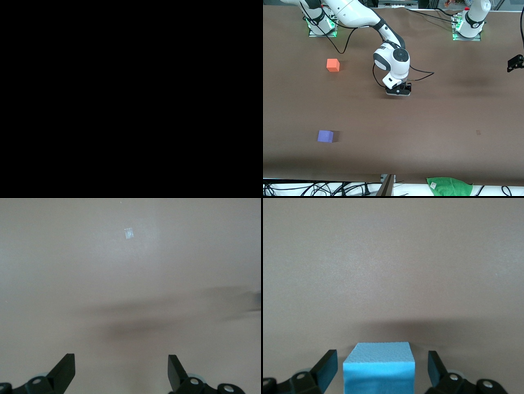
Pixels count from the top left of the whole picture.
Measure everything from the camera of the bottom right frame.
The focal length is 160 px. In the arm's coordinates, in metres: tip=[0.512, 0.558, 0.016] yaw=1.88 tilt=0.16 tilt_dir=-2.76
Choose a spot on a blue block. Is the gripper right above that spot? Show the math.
Blue block: at (378, 369)
Going straight down, the gripper lands at: (384, 354)
Error right in the picture ≈ 0.000 m
Error up in the picture ≈ 0.002 m
Picture right, in the arm's axes = (cos(yaw), sin(yaw)) = (cos(1.88), sin(1.88)) = (-0.304, 0.953)
Picture up, in the arm's axes = (-sin(yaw), cos(yaw)) = (-0.953, -0.304)
Move = error right * picture right + error up * picture up = 0.000 * (-0.304, 0.953) + 0.002 * (-0.953, -0.304) = (-0.002, -0.001) m
Goal = tip + move = (0.512, 0.558) + (-0.002, -0.001) = (0.510, 0.557) m
Length of the move = sqrt((-0.002)^2 + (-0.001)^2) = 0.002 m
Lined up (within 0.02 m)? 0.002 < 0.02, so yes
